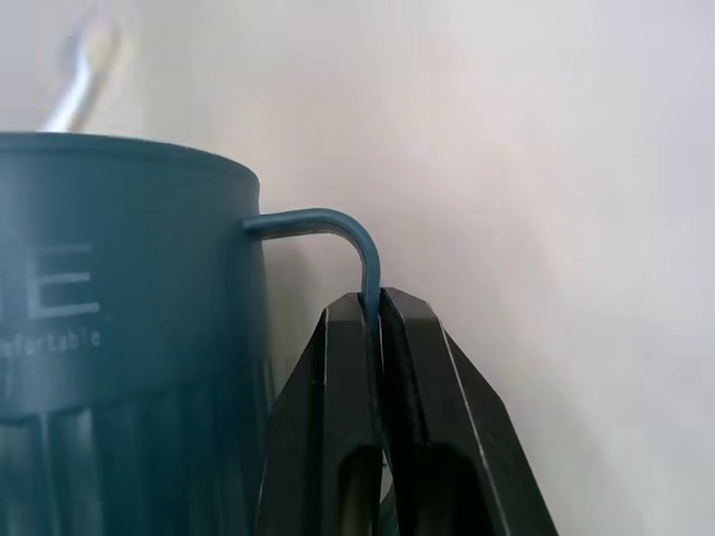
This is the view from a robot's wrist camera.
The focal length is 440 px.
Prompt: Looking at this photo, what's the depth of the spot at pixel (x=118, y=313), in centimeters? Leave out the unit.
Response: 7.2

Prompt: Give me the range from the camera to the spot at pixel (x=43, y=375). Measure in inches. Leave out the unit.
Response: 2.6

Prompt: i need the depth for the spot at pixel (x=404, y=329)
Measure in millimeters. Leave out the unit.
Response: 73

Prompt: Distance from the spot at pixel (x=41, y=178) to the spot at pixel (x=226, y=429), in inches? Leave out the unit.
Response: 2.1

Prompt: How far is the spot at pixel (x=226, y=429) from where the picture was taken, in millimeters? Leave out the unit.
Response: 80

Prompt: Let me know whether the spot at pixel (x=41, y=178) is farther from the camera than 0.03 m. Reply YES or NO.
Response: YES

